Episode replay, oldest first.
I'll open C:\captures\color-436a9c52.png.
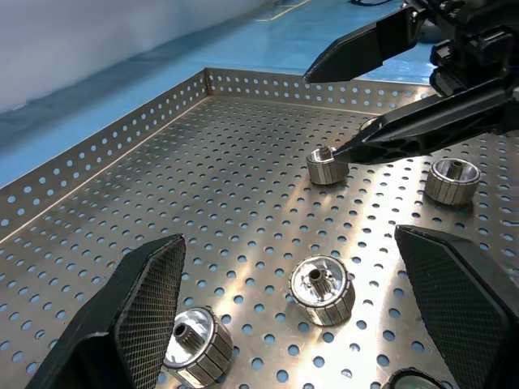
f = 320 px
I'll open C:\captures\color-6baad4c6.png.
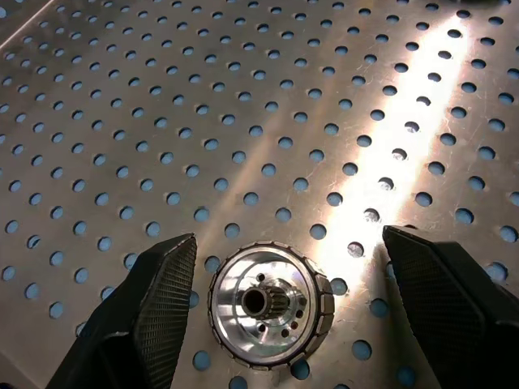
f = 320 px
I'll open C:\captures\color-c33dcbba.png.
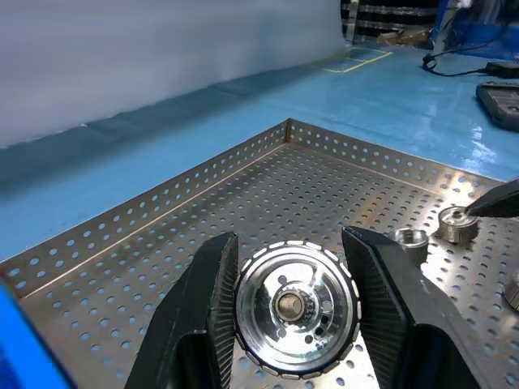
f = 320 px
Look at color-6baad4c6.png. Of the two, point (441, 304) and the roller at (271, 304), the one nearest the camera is point (441, 304).
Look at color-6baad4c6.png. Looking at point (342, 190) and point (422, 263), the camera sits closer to point (422, 263).
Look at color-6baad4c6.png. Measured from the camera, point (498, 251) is 4.5 in away.
